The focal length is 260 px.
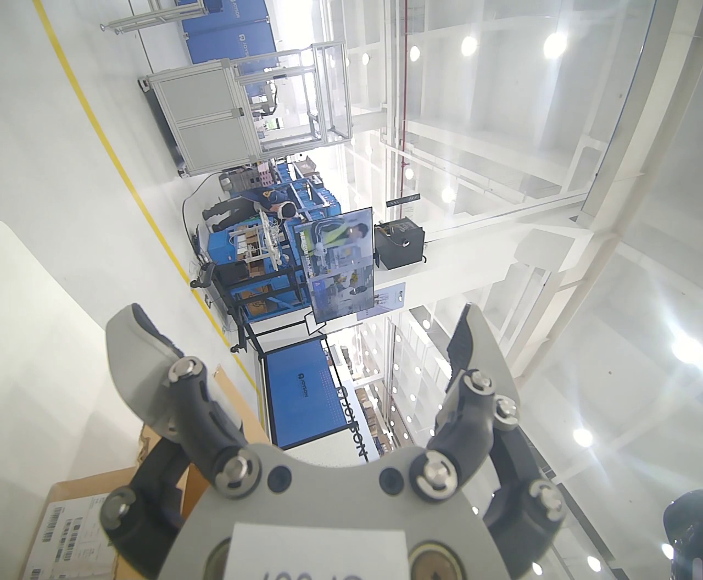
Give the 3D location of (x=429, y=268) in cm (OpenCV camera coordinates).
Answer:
(129.0, -36.1, 358.1)

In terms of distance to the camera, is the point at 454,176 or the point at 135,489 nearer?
the point at 135,489

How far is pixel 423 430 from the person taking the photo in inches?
282.68

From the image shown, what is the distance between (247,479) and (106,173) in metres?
2.064

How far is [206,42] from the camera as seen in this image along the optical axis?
351.9 centimetres

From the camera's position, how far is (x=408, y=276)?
3539mm

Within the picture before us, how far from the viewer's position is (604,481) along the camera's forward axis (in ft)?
11.303

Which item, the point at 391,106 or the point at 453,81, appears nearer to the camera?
the point at 453,81

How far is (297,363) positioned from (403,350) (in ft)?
13.974

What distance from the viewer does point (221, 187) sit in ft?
15.084

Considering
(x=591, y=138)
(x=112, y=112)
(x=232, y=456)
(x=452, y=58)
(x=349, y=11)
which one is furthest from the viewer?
(x=349, y=11)

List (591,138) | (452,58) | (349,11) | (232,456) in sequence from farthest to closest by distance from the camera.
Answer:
(349,11) > (452,58) > (591,138) > (232,456)

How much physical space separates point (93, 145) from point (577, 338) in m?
6.520

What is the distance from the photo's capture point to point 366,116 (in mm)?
5740

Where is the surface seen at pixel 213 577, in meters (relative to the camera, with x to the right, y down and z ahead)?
(-0.027, 0.063, 0.053)

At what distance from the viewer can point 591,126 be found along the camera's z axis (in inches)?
102.74

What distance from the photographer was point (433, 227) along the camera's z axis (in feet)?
13.101

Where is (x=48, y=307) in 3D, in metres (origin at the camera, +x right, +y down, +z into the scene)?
(-0.450, 0.020, 0.380)

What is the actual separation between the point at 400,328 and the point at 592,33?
19.275 ft

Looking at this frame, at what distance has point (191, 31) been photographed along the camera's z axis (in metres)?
3.336

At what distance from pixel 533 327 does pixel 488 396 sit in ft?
17.587

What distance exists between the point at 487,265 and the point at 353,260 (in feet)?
7.827

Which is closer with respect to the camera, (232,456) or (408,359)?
(232,456)
